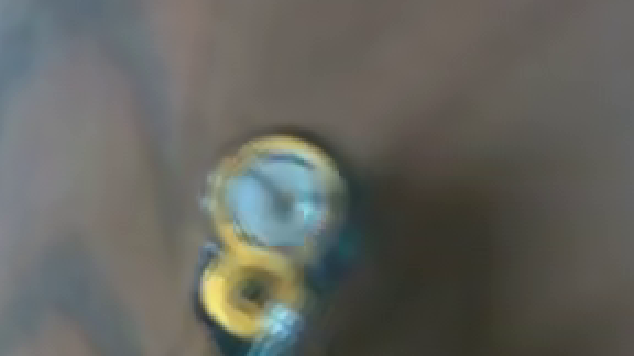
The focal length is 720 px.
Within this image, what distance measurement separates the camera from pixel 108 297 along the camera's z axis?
0.698 ft

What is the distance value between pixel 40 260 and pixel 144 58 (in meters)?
0.068

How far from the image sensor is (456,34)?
0.780 ft

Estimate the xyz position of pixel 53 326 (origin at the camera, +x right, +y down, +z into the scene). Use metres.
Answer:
(-0.081, 0.045, 0.208)

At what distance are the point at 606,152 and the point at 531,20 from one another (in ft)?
0.175

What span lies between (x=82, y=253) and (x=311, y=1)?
102 mm

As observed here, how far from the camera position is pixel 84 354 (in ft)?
0.697

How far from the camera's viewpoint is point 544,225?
0.258 meters

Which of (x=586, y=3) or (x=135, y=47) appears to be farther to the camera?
(x=586, y=3)

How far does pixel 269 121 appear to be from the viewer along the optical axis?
8.74 inches

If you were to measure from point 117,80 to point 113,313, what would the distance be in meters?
0.071

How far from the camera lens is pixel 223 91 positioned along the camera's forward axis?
0.216 m

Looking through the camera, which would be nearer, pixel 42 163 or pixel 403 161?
pixel 42 163

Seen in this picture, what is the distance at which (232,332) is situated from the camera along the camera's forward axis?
22.7 cm

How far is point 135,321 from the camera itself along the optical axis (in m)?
0.216

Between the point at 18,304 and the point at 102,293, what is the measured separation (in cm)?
2.6

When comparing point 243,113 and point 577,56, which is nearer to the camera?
point 243,113

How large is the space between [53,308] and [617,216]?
194 millimetres

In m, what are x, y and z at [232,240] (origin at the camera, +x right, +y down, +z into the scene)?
(-0.027, 0.020, 0.223)

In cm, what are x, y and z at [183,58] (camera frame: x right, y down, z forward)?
(-4.0, -3.5, 21.1)

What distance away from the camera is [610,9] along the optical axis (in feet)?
0.833
